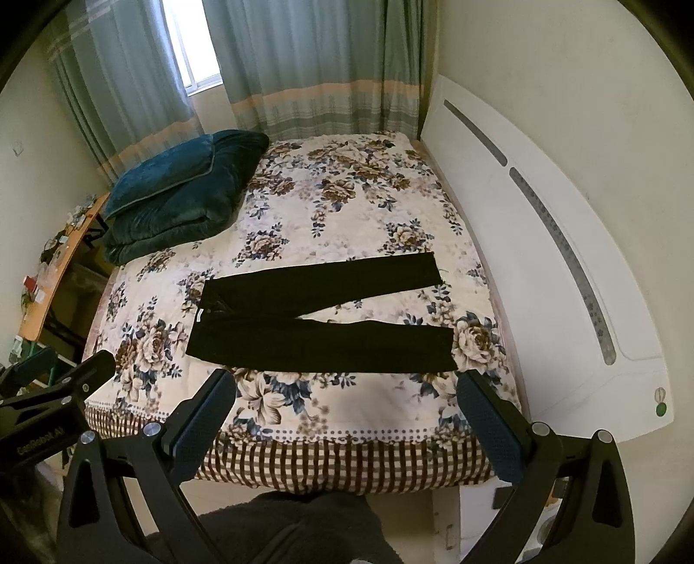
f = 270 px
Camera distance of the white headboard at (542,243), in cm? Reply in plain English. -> Roughly 65.0 cm.
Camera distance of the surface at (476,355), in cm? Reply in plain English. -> Roughly 75.1 cm.
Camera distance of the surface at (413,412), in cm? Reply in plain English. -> Roughly 67.7 cm.
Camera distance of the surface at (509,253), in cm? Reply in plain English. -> Roughly 82.6 cm.
